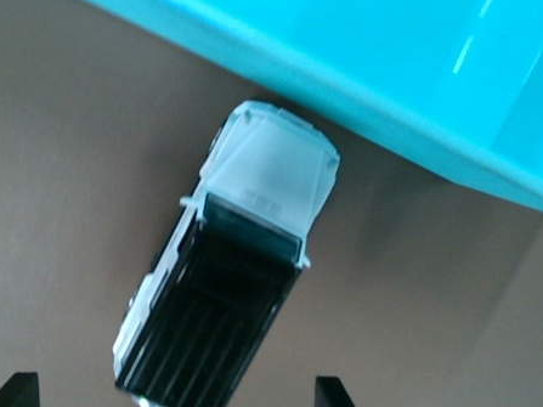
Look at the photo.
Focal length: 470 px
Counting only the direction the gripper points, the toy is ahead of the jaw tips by 12 mm.
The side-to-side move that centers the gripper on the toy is 17 mm to the right.
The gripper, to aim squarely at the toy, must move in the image up.
